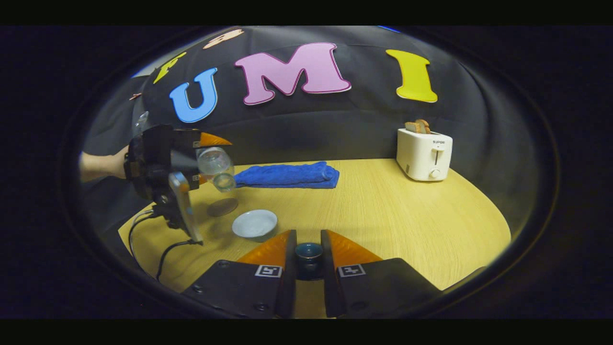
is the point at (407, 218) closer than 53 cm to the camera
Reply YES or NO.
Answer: YES.
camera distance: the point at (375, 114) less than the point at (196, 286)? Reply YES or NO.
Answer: NO.
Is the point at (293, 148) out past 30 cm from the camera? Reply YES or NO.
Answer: YES.
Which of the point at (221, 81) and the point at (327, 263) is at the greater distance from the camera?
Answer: The point at (221, 81), I'd say.
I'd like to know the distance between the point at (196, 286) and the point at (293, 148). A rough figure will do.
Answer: About 63 cm, straight-line.
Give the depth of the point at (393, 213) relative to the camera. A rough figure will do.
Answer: Its depth is about 29 cm.
